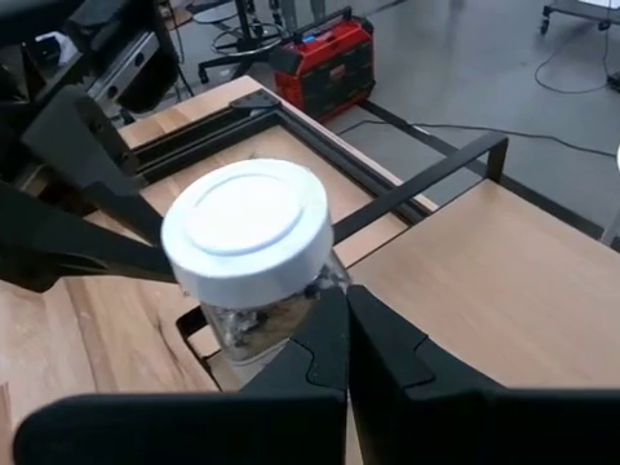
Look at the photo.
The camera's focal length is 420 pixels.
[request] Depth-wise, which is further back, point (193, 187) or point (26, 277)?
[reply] Point (26, 277) lies farther out.
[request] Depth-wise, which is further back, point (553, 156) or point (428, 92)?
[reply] Point (428, 92) lies farther out.
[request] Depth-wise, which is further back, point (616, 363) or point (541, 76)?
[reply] Point (541, 76) lies farther out.
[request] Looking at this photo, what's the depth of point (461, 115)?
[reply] About 2.0 meters.
